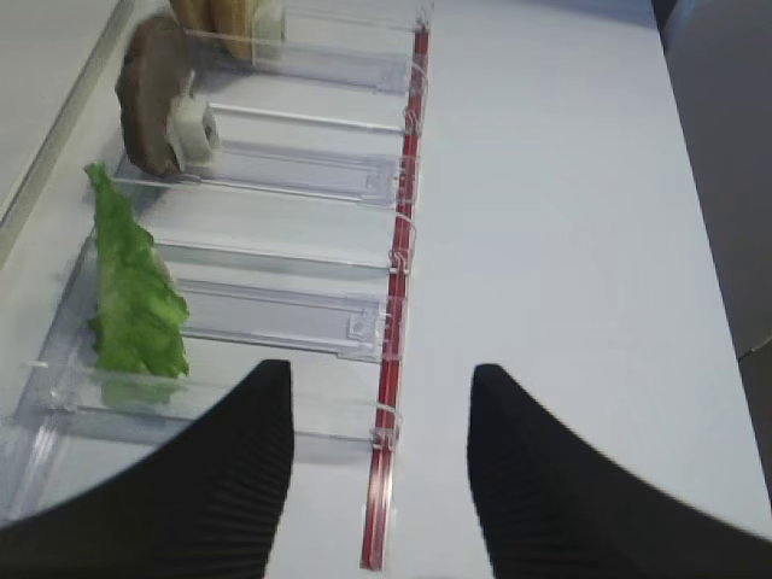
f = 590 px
In gripper coordinates, the vertical delta from the gripper's pointing axis to the red strip is fifteen centimetres down.
In the pointing direction, the distance still to close between the jaws and the red strip is thirteen centimetres.
